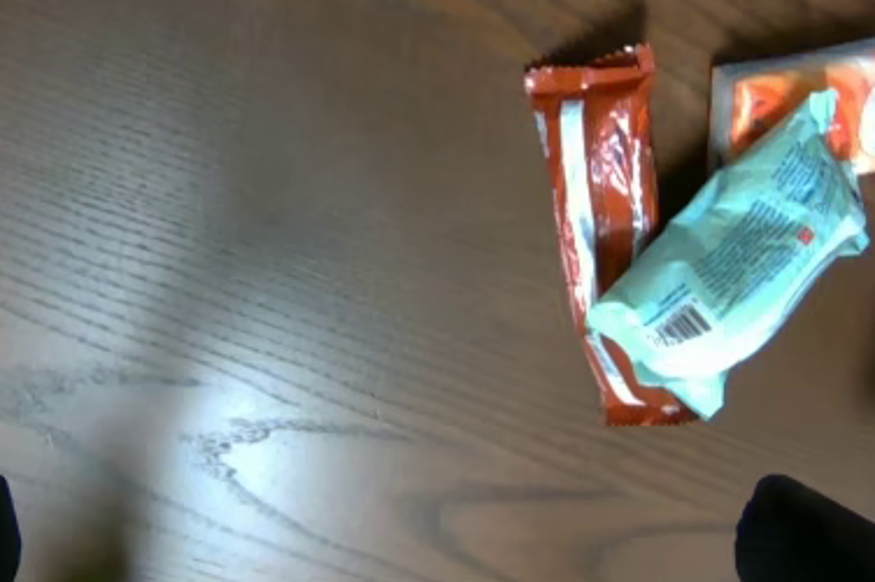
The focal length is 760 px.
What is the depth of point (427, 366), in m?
0.36
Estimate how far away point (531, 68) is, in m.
0.31
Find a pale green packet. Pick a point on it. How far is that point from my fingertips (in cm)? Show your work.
Where the fingertips would meet: at (368, 518), depth ≈ 9.5 cm
Pale green packet: at (708, 292), depth ≈ 29.0 cm
Forward = object depth − fingertip depth = 29.0 − 9.5 = 19.5 cm
Right of the fingertips ≈ 12.9 cm
Down from the fingertips ≈ -1.8 cm
Total distance = √(forward² + right² + down²) = √(19.5² + 12.9² + (-1.8)²) = 23.4 cm
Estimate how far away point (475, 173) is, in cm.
32.5
